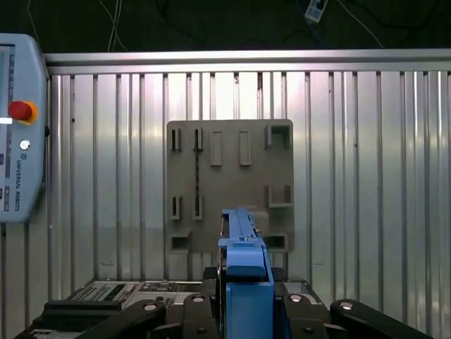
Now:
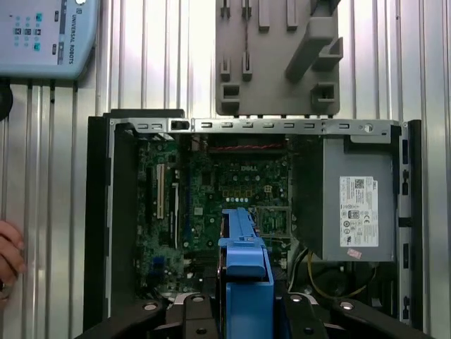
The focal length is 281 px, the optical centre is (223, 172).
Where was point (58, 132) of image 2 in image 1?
[10, 268]
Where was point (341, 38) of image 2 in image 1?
[292, 187]
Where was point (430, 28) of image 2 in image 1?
[388, 160]
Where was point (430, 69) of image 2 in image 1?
[388, 202]
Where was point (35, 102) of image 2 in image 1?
out of view
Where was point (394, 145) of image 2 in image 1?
out of view
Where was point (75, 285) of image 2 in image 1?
out of view
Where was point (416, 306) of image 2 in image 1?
out of view
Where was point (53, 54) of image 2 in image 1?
[0, 198]
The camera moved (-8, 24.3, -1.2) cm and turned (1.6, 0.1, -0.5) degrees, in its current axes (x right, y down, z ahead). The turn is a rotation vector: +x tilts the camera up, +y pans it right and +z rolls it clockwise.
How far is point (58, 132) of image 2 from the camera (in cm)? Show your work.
Match in image 1: (10, 268)
Lens distortion: small
Without the rotation = (10, 268) rotated by (-1.6, -0.1, 0.5) degrees = (6, 275)
Parallax in y = 275 − 132 = 143 px
Pixels from centre = 275 − 172 = 103 px
Depth = (focal length × move down − pixels from centre × move ahead) ÷ parallax = (281 × 24.3 − 103 × (-1.2)) ÷ 143 = (6828.3 − (-123.6)) ÷ 143 = 6951.9 ÷ 143 = 48.6 cm
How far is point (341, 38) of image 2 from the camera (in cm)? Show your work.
Match in image 1: (292, 187)
Lens distortion: small
Without the rotation = (292, 187) rotated by (-1.6, -0.1, 0.5) degrees = (291, 195)
Parallax in y = 195 − 38 = 157 px
Pixels from centre = 195 − 172 = 23 px
Depth = (focal length × move down − pixels from centre × move ahead) ÷ parallax = (281 × 24.3 − 23 × (-1.2)) ÷ 157 = (6828.3 − (-27.6)) ÷ 157 = 6855.9 ÷ 157 = 43.7 cm
